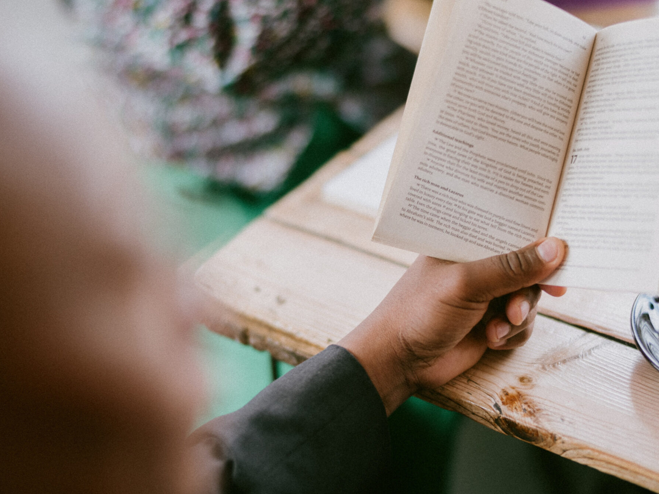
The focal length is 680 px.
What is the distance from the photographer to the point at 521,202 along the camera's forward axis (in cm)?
67

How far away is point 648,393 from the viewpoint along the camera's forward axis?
646mm

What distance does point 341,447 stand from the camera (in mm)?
694

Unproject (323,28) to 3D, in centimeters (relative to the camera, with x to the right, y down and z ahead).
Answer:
(-1, -51, 159)

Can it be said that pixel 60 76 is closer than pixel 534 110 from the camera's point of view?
Yes

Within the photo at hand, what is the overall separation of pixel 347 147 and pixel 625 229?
1.09 metres

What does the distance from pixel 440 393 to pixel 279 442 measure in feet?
0.58

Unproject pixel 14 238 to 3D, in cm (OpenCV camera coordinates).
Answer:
(-15, 0, 32)

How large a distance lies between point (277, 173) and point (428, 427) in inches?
29.5

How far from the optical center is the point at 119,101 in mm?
1716

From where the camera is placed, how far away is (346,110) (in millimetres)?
1710

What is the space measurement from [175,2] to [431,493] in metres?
1.18

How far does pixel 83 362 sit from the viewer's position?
0.35 meters

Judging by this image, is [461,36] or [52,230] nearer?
[52,230]

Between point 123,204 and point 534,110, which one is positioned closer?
point 123,204

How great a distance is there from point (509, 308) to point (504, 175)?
135 millimetres

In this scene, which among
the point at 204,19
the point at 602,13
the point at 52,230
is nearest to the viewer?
the point at 52,230

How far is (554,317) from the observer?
2.52ft

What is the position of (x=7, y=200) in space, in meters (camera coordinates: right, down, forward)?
(-0.15, -0.02, 0.31)

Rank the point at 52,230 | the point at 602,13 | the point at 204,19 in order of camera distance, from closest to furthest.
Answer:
the point at 52,230 → the point at 602,13 → the point at 204,19

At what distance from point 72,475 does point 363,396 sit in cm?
38

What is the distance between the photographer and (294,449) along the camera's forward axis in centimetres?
67

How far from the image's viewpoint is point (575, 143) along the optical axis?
676 millimetres
